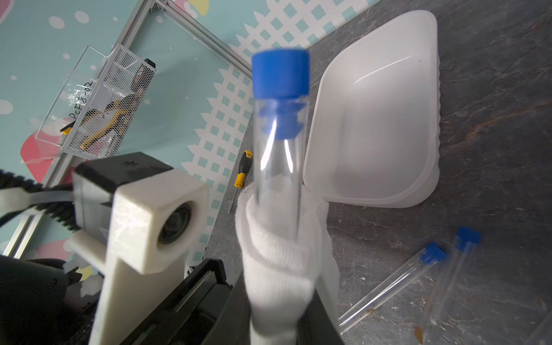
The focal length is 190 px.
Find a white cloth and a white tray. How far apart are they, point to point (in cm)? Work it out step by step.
White cloth: pixel (300, 272), depth: about 6.4 cm
White tray: pixel (372, 156), depth: about 29.2 cm
Difference across the image: about 15.2 cm
Depth difference = 29.2 - 6.4 = 22.8 cm
Distance = sqrt(difference across the image^2 + depth difference^2) = sqrt(15.2^2 + 22.8^2) = 27.4 cm
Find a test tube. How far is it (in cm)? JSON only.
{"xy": [432, 254], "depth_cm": 19.6}
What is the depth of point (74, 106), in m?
0.46
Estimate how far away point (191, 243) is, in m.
0.10
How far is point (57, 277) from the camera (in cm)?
11.9
